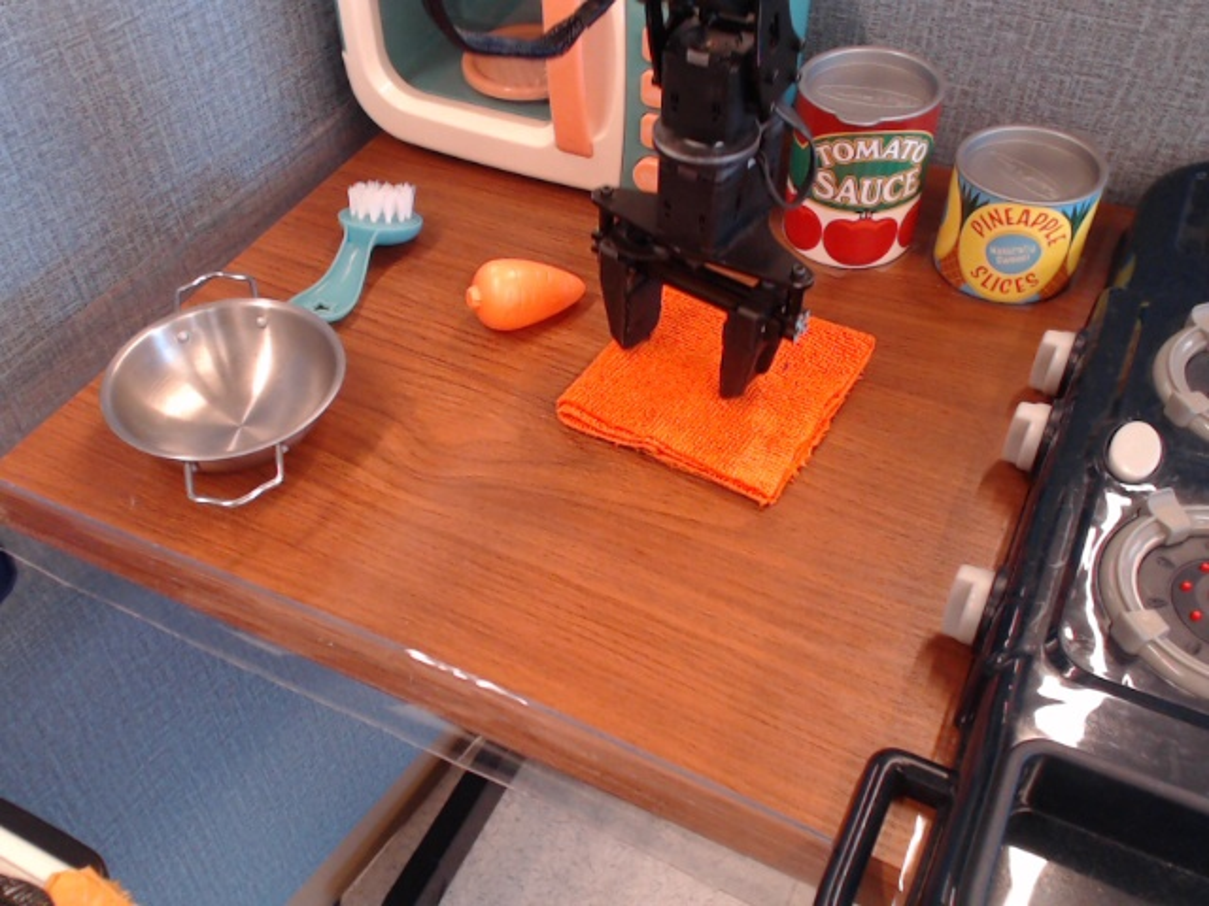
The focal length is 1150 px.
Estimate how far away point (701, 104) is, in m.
0.407
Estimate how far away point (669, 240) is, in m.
0.452
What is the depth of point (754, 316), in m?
0.444
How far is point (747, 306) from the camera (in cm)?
44.6
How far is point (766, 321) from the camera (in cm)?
44.7
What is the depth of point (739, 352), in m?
0.460
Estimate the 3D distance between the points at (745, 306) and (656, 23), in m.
0.110
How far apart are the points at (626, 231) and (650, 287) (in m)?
0.034
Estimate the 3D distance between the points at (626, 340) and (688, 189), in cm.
9.1
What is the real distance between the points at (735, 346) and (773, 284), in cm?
2.9
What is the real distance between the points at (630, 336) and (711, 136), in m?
0.116
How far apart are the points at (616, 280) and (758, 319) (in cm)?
7.1
